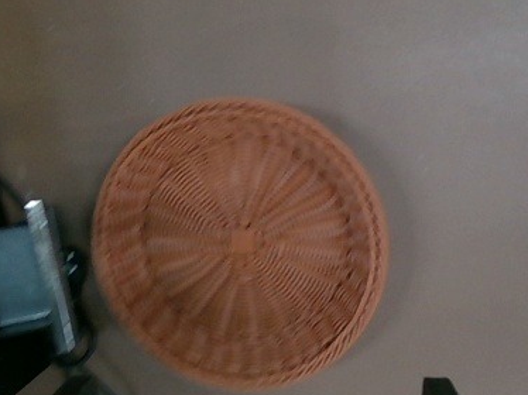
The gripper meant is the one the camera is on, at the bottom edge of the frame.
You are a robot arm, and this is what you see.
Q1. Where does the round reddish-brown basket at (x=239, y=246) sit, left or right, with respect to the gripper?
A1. Left.

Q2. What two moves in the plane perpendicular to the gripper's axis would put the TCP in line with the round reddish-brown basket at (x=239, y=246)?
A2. 5.6 cm to the left / 5.5 cm down.

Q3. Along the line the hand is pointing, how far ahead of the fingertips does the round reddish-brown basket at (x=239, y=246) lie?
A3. About 40.9 cm.

